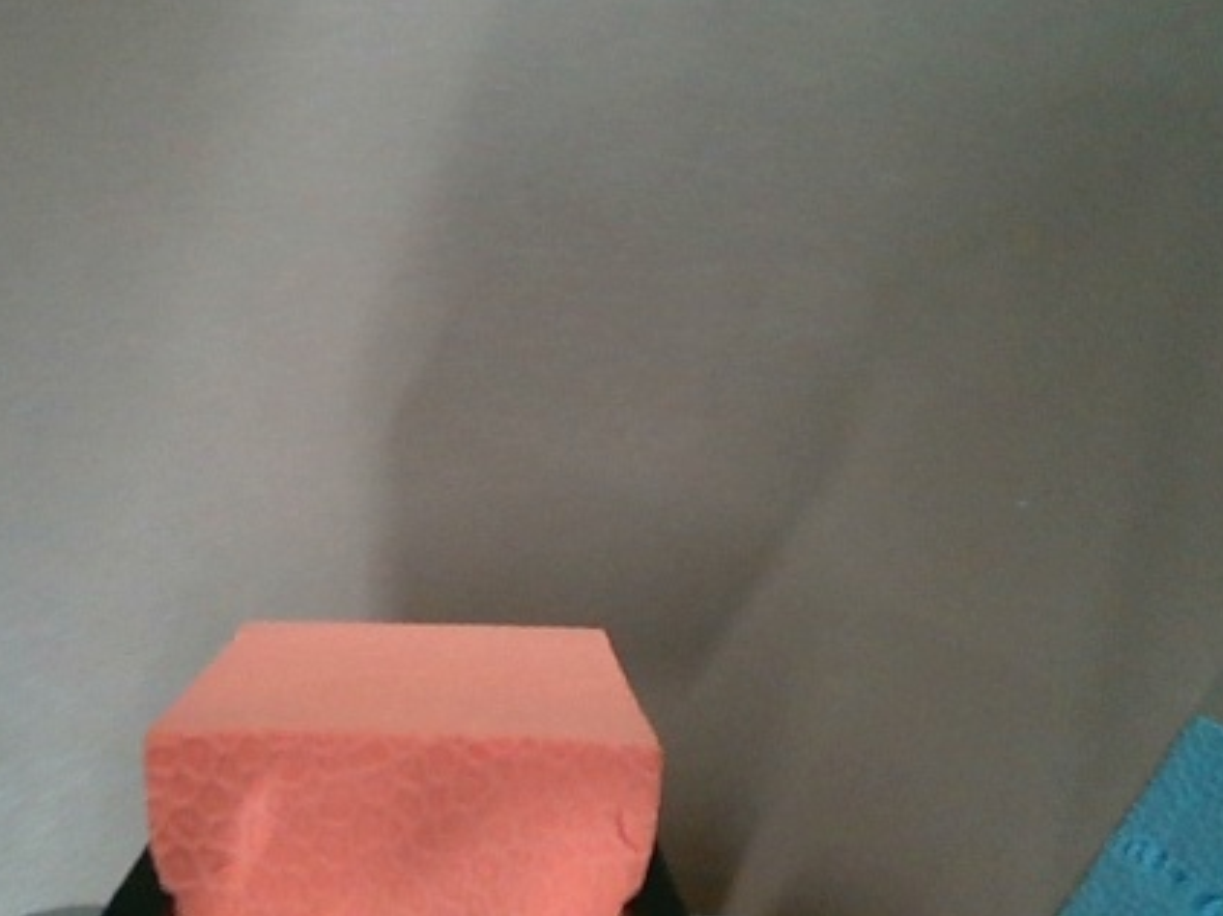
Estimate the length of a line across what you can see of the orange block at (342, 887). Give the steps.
Real size: about 5.3 cm
Edge pixels: (169, 887), (636, 887)
Size in the image = 636 - 169 = 467 px
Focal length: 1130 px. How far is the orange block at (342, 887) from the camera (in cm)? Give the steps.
Depth = focal length * real size / size in the image = 1130 * 5.3 / 467 = 12.8 cm
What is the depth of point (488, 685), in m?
0.147
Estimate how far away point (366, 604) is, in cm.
22.8
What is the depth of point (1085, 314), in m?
0.227
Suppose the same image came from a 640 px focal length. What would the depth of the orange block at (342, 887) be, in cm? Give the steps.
Depth = focal length * real size / size in the image = 640 * 5.3 / 467 = 7.3 cm
